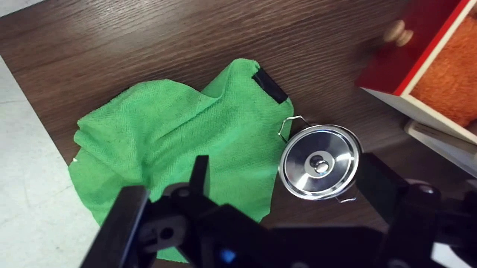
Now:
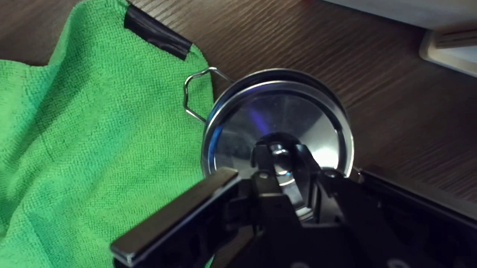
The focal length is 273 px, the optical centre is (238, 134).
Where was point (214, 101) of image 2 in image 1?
[288, 129]
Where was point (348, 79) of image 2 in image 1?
[364, 133]
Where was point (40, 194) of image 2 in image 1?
[178, 165]
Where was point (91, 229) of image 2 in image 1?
hidden
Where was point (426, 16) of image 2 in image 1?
[413, 116]
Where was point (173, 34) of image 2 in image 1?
[279, 89]
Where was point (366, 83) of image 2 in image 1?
[372, 137]
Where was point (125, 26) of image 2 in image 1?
[252, 77]
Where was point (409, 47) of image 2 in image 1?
[399, 123]
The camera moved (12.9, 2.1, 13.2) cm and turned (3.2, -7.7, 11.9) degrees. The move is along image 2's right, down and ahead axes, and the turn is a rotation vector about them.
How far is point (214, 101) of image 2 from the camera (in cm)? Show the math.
Same point in image 1: (288, 129)
Lens distortion: small
Corrected for the turn = (288, 129) rotated by (-3.2, 7.7, -11.9) degrees = (326, 130)
Shift in x = 326 - 214 = 112 px
Pixels from centre = 326 - 238 = 88 px
Depth = (focal length * move right - pixels from centre * move ahead) / shift = (273 * 12.9 - 88 * 13.2) / 112 = (3521.7 - 1161.6) / 112 = 2360.1 / 112 = 21.1 cm
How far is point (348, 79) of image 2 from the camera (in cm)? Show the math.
Same point in image 1: (364, 133)
Lens distortion: small
Corrected for the turn = (364, 133) rotated by (-3.2, 7.7, -11.9) degrees = (410, 117)
Shift in x = 410 - 348 = 62 px
Pixels from centre = 410 - 238 = 172 px
Depth = (focal length * move right - pixels from centre * move ahead) / shift = (273 * 12.9 - 172 * 13.2) / 62 = (3521.7 - 2270.4) / 62 = 1251.3 / 62 = 20.2 cm
